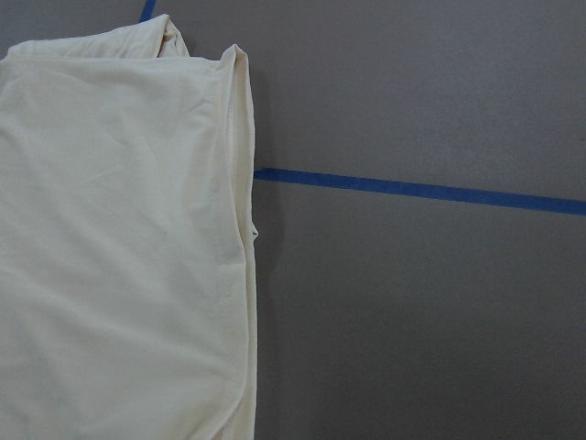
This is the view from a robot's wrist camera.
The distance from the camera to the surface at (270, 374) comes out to 27.0 cm.
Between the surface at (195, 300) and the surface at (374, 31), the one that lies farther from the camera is the surface at (374, 31).
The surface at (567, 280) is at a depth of 26.5 cm.
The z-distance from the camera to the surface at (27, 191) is 32.9 cm.
